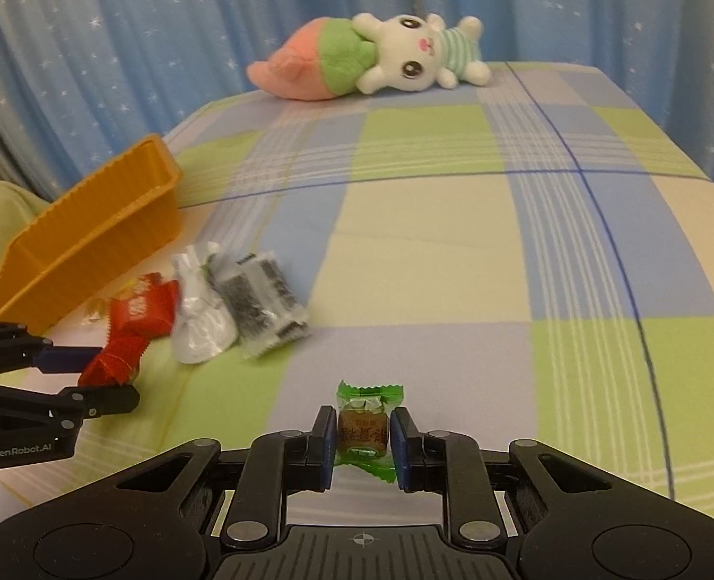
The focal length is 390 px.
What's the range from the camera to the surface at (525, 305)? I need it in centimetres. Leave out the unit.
23.0
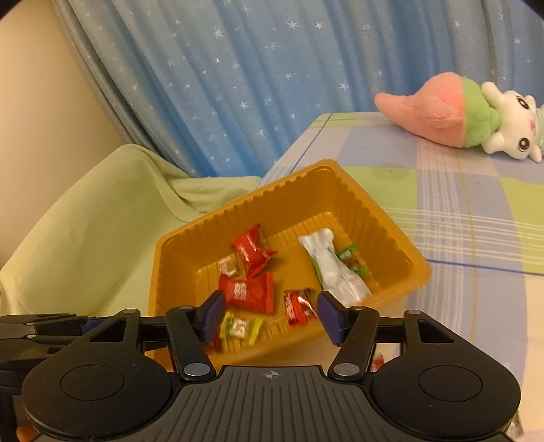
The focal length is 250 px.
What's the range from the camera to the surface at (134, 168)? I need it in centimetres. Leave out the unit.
98.9
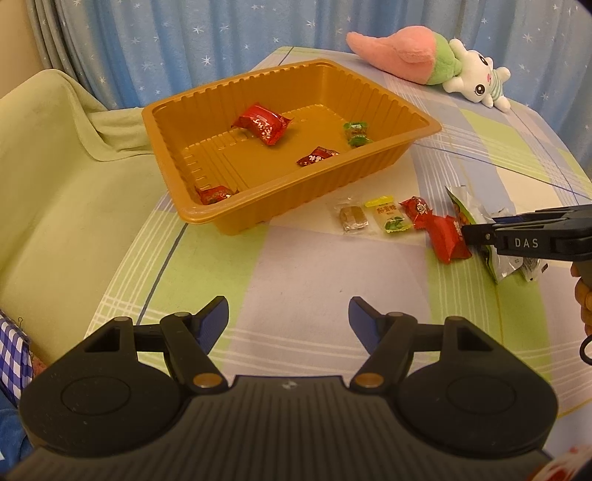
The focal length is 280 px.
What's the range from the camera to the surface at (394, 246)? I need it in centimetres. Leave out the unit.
23.2
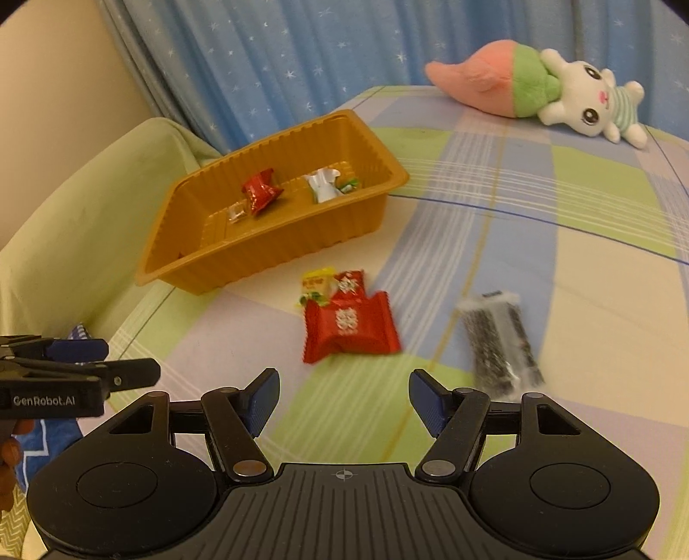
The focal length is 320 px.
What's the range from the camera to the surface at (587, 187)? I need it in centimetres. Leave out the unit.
27.4
